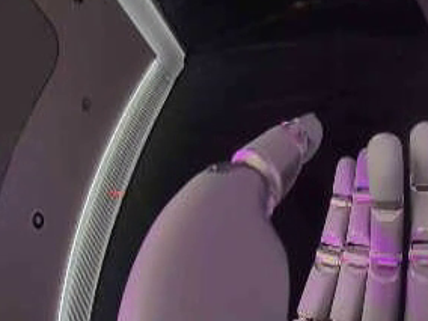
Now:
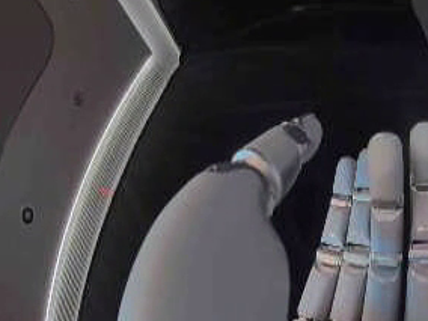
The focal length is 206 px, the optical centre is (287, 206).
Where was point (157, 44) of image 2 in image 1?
[161, 46]
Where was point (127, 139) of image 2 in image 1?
[134, 141]
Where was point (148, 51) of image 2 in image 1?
[153, 54]
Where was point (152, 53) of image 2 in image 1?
[157, 56]
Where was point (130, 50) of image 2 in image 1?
[135, 54]
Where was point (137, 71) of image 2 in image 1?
[144, 74]
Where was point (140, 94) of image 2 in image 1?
[146, 96]
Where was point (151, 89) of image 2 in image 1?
[156, 91]
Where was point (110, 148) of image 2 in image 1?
[118, 151]
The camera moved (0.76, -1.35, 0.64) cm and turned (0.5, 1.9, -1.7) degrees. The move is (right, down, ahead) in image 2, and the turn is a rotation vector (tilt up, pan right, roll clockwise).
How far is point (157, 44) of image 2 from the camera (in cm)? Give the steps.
In image 1: (161, 46)
Lens distortion: too large to triangulate
Estimated depth ≈ 114.8 cm
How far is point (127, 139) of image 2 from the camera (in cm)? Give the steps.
In image 1: (134, 141)
Lens distortion: too large to triangulate
Estimated depth ≈ 102.7 cm
